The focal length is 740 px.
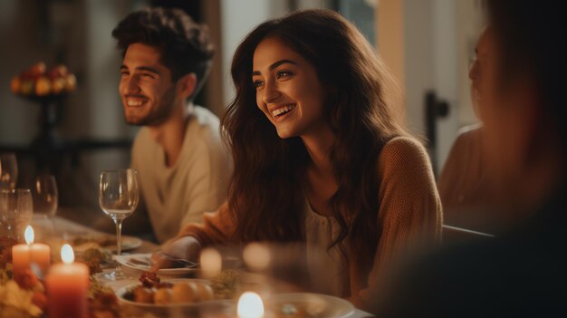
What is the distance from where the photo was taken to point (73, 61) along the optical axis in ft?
17.5

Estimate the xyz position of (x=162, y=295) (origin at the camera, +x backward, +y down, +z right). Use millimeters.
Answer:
(-1137, 210, -186)

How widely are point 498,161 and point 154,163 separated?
198 centimetres

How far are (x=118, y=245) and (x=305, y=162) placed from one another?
1.82 ft

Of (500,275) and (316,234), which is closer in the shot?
(500,275)

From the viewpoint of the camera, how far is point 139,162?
2781 millimetres

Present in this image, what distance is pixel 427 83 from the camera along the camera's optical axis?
2.96 metres

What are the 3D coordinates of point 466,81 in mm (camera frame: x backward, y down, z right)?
(-3039, -316, 750)

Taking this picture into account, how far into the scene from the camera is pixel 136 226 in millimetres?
2729

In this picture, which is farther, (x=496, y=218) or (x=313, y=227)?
(x=313, y=227)

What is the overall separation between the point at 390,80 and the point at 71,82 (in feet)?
9.09

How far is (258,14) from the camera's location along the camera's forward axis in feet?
12.5

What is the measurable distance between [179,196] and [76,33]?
10.3 feet

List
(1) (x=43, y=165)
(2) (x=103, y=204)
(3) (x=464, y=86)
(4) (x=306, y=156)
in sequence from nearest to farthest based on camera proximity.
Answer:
(2) (x=103, y=204) < (4) (x=306, y=156) < (3) (x=464, y=86) < (1) (x=43, y=165)

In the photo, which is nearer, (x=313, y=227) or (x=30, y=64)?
(x=313, y=227)

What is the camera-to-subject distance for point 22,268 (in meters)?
1.26

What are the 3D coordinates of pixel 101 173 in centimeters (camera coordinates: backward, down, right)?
(-157, 3, -39)

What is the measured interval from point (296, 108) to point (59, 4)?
4.01 m

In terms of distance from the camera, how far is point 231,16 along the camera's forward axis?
3.75 metres

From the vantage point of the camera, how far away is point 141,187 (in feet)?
8.98

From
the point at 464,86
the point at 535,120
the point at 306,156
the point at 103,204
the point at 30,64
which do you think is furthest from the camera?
the point at 30,64

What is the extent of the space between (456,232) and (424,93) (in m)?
1.45

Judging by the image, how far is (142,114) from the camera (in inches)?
90.4
